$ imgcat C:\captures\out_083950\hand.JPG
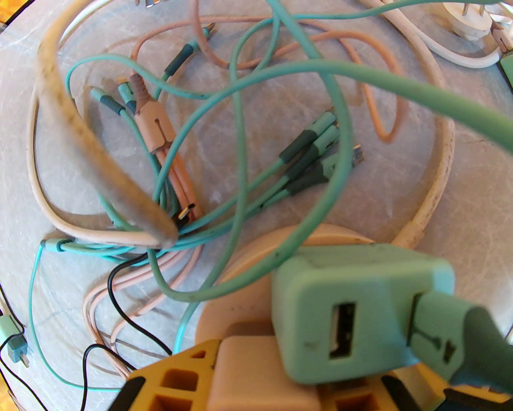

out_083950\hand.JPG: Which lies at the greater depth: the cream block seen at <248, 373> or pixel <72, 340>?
pixel <72, 340>
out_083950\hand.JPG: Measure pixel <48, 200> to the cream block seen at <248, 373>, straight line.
about 0.183 m
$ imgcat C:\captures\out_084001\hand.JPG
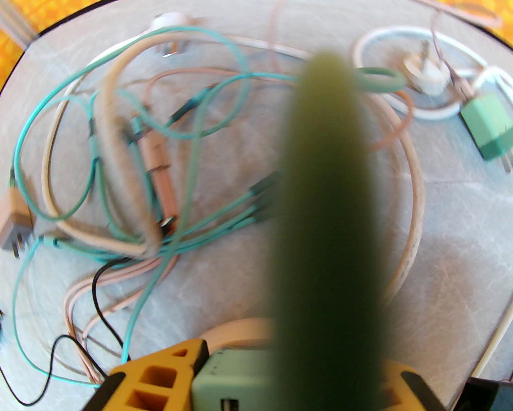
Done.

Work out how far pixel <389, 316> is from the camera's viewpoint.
about 0.133 m
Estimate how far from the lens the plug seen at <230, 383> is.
about 0.060 m
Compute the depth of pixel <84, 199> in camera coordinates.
about 0.169 m
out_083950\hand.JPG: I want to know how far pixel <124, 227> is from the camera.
about 0.126 m
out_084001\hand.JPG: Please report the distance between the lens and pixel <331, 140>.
about 0.153 m
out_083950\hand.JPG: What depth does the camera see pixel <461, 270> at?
about 0.113 m
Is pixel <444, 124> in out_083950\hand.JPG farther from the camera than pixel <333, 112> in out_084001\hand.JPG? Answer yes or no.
no
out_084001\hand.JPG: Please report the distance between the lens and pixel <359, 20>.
about 0.176 m
